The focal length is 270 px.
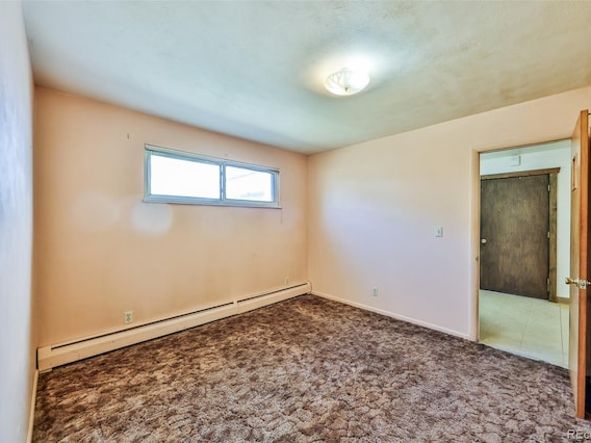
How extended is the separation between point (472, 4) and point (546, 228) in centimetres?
440

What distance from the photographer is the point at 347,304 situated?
4032mm

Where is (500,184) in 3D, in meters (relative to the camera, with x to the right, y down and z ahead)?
(3.68, -0.66, 4.66)

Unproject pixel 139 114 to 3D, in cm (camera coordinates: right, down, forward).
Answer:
(-166, -114, 290)

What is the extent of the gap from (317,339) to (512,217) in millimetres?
4127

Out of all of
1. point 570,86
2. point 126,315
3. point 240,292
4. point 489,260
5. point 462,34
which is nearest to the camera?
point 462,34

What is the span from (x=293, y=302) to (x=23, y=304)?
3.14 m

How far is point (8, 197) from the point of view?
115 cm

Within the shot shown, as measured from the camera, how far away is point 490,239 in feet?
15.6

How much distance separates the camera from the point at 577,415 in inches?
66.2

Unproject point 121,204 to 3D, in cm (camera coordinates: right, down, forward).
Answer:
(-178, -18, 277)

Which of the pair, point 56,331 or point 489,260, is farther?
point 489,260

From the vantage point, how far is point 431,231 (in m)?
3.15

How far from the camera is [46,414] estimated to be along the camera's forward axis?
181 cm

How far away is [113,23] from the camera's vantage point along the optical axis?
62.8 inches

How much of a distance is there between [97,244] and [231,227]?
149cm

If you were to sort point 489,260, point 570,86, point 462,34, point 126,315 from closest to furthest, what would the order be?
1. point 462,34
2. point 570,86
3. point 126,315
4. point 489,260

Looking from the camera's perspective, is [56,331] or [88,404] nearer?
[88,404]

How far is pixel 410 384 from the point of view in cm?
207

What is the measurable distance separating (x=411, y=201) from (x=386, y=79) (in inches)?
65.6

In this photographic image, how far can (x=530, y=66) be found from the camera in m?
1.93

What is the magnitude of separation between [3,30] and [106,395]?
7.32 feet

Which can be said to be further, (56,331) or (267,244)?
(267,244)
